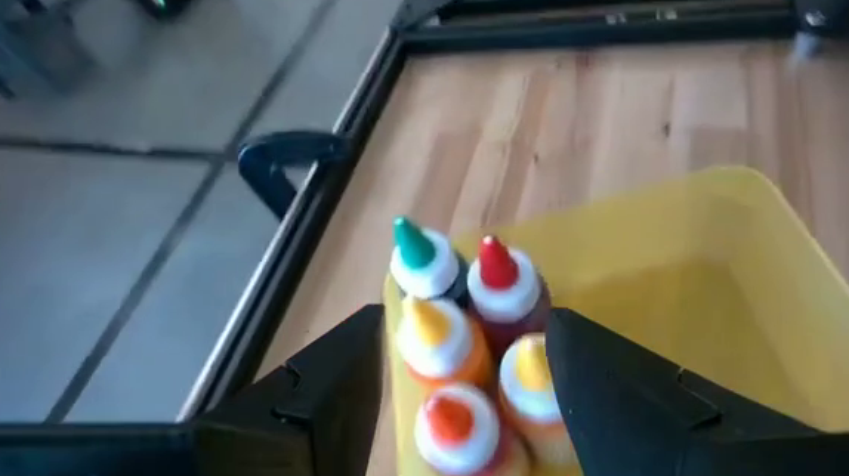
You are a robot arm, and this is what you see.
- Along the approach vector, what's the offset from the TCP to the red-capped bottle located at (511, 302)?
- 6.8 cm.
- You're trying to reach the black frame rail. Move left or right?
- The answer is right.
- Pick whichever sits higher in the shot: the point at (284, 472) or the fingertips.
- The fingertips are higher in the shot.
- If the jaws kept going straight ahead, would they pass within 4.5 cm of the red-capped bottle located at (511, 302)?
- yes
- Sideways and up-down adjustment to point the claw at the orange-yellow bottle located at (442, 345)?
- The offset is 0.6 cm to the left and 3.7 cm down.
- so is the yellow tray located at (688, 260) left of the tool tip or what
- no
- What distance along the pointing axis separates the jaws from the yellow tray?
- Roughly 15.5 cm ahead of the tips.
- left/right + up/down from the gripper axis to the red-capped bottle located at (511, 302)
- To line the gripper up with the red-capped bottle located at (511, 302) in its own frame, it should move 2.0 cm to the right and 2.6 cm down.
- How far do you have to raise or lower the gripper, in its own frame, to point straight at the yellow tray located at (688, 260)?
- The gripper's vertical error to the yellow tray located at (688, 260), expressed in its own frame, is 4.3 cm down.
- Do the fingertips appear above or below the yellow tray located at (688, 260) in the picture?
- In the picture, the fingertips are below the yellow tray located at (688, 260).
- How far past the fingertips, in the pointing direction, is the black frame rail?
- Approximately 33.5 cm.
